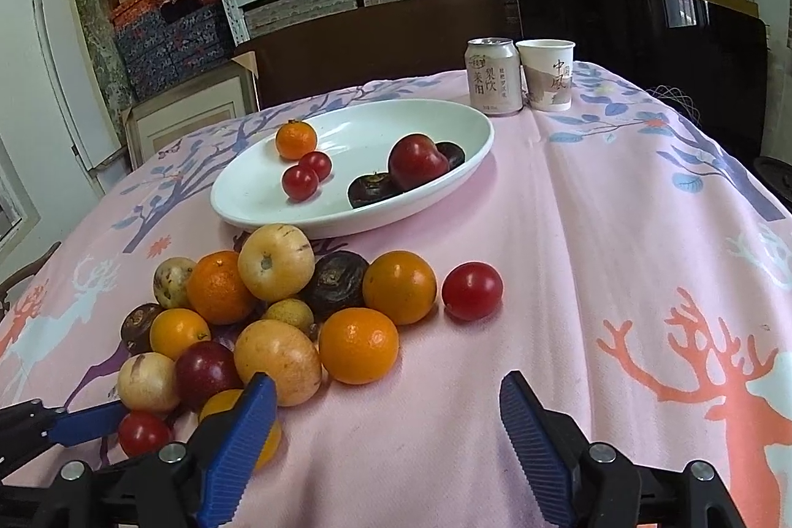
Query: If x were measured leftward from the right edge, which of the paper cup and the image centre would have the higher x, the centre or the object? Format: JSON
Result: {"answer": "the centre"}
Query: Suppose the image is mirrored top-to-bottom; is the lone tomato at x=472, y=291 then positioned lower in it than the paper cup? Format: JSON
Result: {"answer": "no"}
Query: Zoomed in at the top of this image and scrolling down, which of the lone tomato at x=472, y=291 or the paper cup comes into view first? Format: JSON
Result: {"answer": "the paper cup"}
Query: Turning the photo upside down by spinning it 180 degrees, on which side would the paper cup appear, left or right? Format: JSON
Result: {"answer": "left"}
